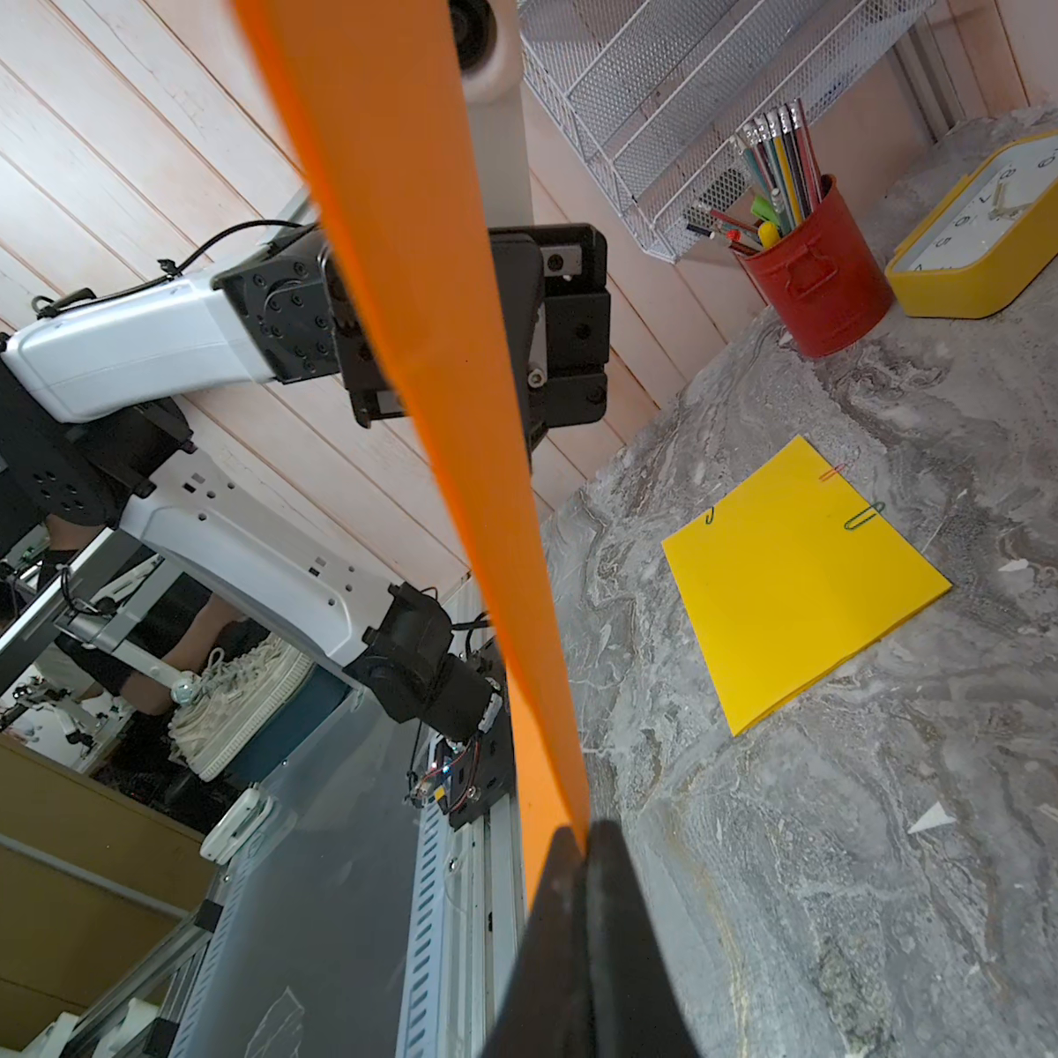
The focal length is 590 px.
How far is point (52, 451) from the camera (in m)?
0.37
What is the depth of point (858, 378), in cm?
50.7
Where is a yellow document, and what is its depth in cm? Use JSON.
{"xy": [797, 575], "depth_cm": 41.5}
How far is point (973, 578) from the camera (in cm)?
32.3
